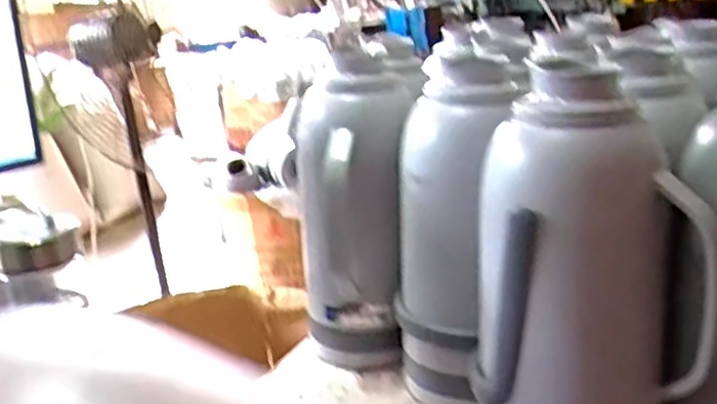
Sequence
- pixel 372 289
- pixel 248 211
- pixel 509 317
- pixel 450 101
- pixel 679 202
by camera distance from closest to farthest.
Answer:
1. pixel 679 202
2. pixel 509 317
3. pixel 450 101
4. pixel 372 289
5. pixel 248 211

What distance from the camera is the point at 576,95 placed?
22.78 inches

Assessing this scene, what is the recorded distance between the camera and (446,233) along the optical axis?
2.272 ft

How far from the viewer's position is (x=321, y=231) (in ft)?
2.70

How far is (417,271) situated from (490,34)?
50.2 centimetres

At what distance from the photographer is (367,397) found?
82.9cm

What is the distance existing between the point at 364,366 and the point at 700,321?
0.44 metres

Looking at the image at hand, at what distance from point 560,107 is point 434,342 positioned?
0.31m

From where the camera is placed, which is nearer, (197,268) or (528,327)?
(528,327)

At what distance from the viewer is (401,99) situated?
0.84 meters

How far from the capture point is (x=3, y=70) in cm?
97.7

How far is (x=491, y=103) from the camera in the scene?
722 millimetres

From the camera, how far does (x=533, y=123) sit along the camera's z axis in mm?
577

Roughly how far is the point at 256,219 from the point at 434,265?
1610 millimetres

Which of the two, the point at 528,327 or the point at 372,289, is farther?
the point at 372,289

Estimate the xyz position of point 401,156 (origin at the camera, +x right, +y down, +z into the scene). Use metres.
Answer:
(0.048, -0.051, 0.772)

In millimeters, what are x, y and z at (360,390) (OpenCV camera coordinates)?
(2, 228, 839)

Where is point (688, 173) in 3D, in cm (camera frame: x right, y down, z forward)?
(29.9, -2.5, 62.5)

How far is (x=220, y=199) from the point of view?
7.724 ft

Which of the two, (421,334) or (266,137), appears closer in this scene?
(421,334)

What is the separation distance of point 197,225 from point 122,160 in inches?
20.68

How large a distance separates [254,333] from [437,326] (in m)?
0.89

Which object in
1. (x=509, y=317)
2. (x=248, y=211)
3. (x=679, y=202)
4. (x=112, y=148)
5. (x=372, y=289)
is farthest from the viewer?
(x=248, y=211)
